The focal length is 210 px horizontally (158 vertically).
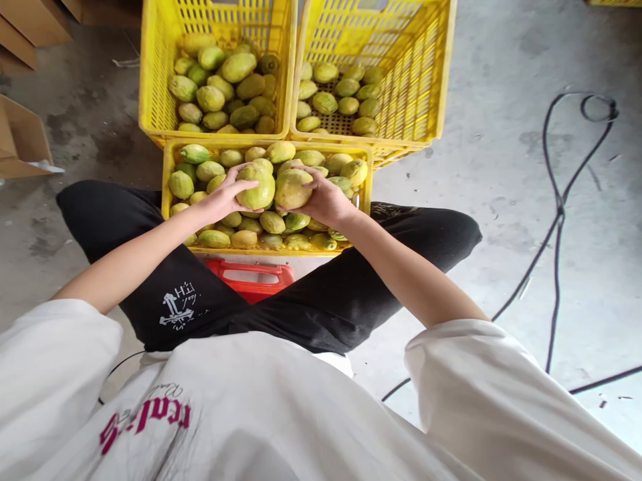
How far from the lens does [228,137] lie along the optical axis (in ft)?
1.44

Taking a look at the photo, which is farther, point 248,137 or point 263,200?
point 248,137

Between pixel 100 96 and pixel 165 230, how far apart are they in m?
0.86

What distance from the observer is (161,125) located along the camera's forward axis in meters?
0.45

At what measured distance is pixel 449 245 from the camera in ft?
1.14

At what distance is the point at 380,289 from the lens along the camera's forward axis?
0.35 meters

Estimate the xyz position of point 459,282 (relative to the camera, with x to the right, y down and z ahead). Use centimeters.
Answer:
(50.0, 21.7, 103.0)

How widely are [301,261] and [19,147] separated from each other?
43.31 inches

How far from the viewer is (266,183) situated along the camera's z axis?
0.31 meters

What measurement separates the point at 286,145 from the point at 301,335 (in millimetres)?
478

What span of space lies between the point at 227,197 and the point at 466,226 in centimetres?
32.6

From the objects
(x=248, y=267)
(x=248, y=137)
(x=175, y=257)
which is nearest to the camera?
(x=175, y=257)

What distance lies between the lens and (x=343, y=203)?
12.74 inches

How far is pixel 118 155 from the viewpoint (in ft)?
1.77

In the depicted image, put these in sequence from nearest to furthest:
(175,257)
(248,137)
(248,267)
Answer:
(175,257) → (248,137) → (248,267)

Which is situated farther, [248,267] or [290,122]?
[248,267]

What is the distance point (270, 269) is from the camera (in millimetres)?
639

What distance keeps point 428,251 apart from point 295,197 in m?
0.21

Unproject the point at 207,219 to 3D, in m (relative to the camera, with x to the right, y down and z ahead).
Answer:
(-0.161, -0.042, 0.269)

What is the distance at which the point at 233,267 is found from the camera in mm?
604

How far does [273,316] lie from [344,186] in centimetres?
38.4

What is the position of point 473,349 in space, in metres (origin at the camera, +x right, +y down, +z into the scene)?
(0.131, 0.133, 0.248)

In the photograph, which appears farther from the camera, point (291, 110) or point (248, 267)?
point (248, 267)
